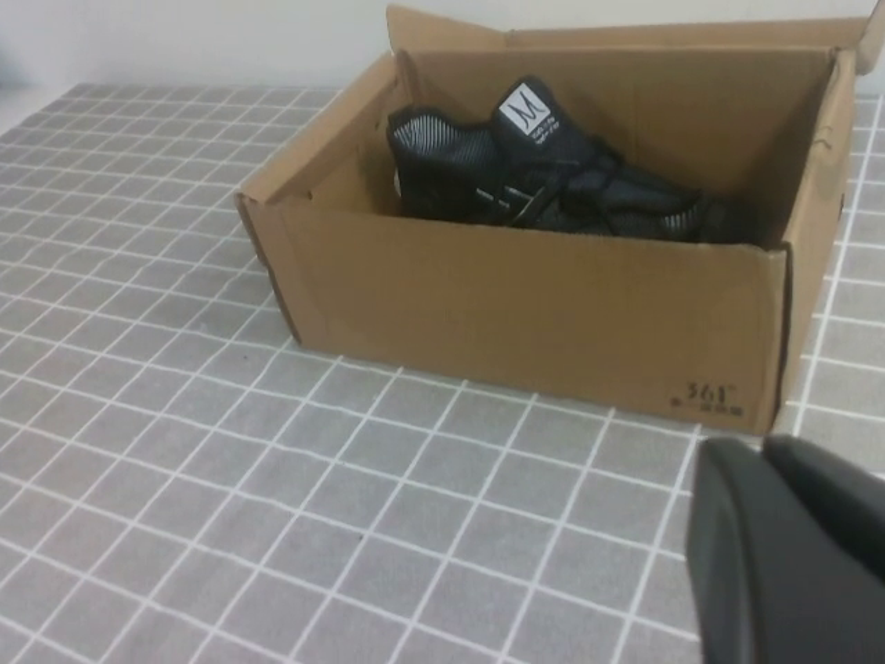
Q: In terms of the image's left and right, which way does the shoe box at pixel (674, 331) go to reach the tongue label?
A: left
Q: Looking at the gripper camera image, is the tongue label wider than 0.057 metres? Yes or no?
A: no
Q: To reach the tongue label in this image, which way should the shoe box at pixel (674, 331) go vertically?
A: up
